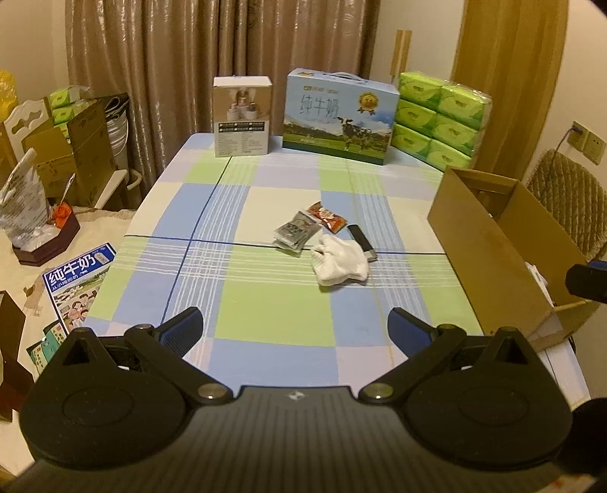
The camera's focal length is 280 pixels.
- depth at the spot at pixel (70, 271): 0.559 m
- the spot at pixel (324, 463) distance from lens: 0.039 m
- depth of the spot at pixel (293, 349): 0.329 m
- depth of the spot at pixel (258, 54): 1.279 m
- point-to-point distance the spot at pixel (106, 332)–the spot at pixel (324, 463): 0.380 m
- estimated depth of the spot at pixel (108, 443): 0.036 m
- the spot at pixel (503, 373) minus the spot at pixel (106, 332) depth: -0.248 m
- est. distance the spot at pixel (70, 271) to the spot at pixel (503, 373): 0.815 m
